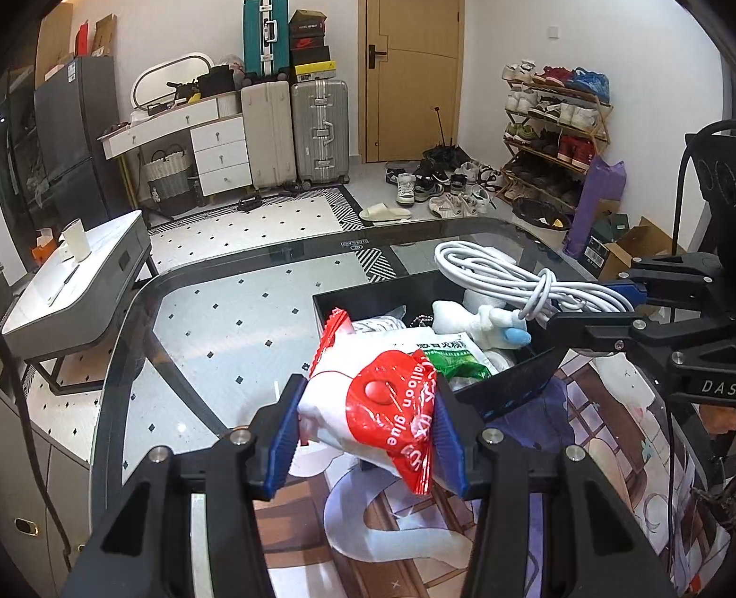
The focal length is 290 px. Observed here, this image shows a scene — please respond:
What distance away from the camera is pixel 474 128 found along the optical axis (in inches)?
80.00

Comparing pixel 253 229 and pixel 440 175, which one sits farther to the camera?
pixel 440 175

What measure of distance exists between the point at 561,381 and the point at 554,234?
0.85 meters

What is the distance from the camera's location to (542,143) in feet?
4.19

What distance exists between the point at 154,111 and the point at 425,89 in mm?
2033

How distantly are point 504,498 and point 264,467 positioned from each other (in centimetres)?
6.2

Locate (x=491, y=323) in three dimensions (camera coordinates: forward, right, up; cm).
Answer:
(21.5, 9.8, -1.9)

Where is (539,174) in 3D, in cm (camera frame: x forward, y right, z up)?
(139.8, 101.7, 74.7)

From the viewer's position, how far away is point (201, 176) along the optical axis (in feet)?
4.90

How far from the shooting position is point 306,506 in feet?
0.52

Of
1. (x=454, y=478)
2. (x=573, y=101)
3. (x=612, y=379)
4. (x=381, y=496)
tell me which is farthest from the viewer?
(x=573, y=101)

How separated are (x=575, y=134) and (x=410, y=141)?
1.45 m

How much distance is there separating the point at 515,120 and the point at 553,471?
6.827ft

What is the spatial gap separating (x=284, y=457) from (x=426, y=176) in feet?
6.47

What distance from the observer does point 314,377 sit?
0.11 m

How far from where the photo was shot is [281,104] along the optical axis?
137.8 centimetres

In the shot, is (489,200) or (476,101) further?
(476,101)

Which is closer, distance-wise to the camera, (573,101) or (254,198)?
(573,101)

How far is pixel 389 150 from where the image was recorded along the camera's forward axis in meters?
2.22

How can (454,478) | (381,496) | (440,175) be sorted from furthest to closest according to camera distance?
(440,175) → (381,496) → (454,478)

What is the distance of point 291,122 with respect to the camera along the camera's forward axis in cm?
148.7

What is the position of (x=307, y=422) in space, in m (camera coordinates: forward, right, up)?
(0.100, -0.022, -0.046)

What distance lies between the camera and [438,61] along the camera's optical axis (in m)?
1.75
